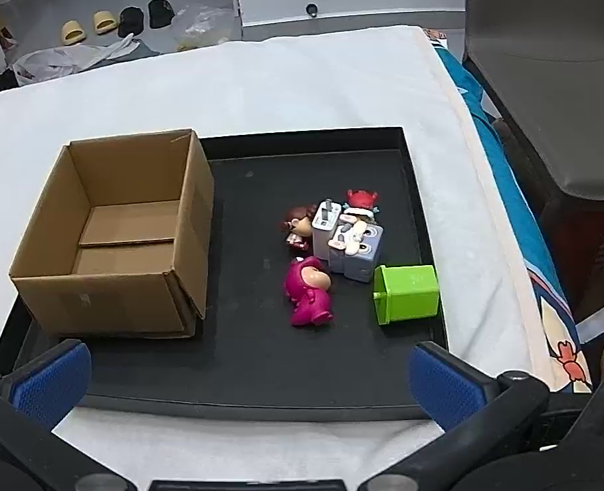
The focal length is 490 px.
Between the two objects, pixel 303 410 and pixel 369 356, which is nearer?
pixel 303 410

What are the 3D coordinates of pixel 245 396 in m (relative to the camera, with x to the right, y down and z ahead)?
(-0.046, 0.127, 0.398)

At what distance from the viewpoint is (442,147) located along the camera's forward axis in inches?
22.69

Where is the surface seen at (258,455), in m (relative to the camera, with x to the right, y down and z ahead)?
(-0.032, 0.169, 0.369)

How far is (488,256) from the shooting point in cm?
46.6

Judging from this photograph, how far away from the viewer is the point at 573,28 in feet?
2.60

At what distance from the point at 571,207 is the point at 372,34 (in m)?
0.44

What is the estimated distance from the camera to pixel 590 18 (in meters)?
0.78

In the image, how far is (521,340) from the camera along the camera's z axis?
403 millimetres

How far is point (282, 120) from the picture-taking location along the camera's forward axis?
2.120 ft

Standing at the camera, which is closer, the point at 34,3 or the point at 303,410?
the point at 303,410

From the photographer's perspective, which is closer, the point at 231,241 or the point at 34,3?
the point at 231,241

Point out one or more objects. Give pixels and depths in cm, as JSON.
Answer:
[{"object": "grey chair", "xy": [553, 6], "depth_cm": 77.1}, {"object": "green cube", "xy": [407, 294], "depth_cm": 40.0}, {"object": "black tray", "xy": [407, 166], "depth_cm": 54.8}, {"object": "white plug", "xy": [325, 236], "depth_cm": 45.9}]

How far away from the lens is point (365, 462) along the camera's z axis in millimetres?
359

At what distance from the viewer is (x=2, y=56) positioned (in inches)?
68.28

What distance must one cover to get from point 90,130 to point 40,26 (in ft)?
6.35

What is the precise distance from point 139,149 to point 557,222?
52.2 centimetres

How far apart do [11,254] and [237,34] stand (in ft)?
4.48
